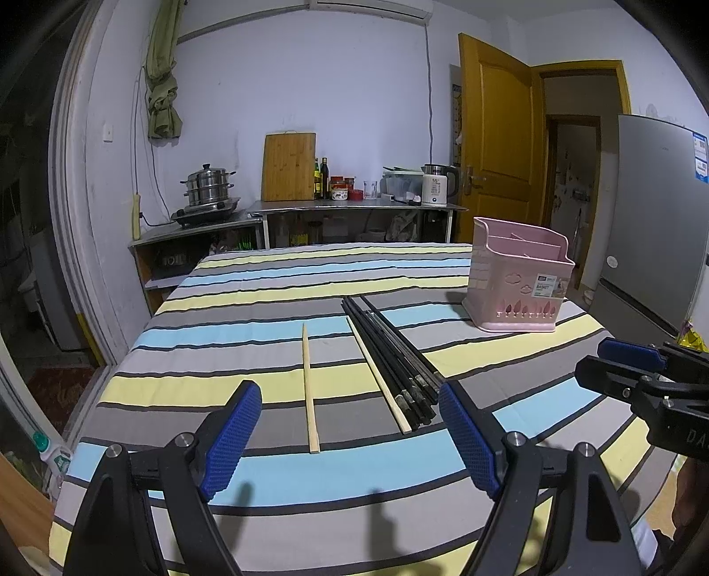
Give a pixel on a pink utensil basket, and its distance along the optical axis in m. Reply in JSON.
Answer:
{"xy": [519, 284], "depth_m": 0.306}

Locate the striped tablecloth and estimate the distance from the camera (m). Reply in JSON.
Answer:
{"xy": [266, 293], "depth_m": 0.434}

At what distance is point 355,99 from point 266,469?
6.196 ft

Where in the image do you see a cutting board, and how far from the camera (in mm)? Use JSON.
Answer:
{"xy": [288, 166], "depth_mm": 1443}

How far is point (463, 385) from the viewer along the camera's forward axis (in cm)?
25.2

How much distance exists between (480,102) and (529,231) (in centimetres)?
149.2

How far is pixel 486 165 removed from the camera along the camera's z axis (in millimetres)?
1377

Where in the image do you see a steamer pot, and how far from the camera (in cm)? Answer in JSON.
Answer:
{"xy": [208, 186], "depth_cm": 115.4}

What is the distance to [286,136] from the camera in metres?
1.369

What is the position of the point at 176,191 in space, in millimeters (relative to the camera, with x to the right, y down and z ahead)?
(-1119, -760, 1362)

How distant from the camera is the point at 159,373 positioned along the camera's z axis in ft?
0.828

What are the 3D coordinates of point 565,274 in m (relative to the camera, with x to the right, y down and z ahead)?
(0.299, -0.050, 0.291)

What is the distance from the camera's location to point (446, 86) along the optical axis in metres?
1.372

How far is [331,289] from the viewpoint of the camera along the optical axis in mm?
447

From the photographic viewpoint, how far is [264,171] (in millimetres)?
1443

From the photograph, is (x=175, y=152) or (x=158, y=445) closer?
(x=158, y=445)

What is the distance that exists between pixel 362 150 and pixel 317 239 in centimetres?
65.6

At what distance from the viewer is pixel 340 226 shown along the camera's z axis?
1621mm

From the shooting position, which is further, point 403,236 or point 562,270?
point 403,236

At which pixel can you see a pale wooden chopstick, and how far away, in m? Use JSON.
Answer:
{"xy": [377, 377], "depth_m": 0.268}

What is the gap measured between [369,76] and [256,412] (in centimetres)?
196.8

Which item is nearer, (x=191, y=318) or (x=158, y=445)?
(x=158, y=445)

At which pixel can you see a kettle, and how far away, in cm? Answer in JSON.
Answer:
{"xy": [437, 184], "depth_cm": 129.2}
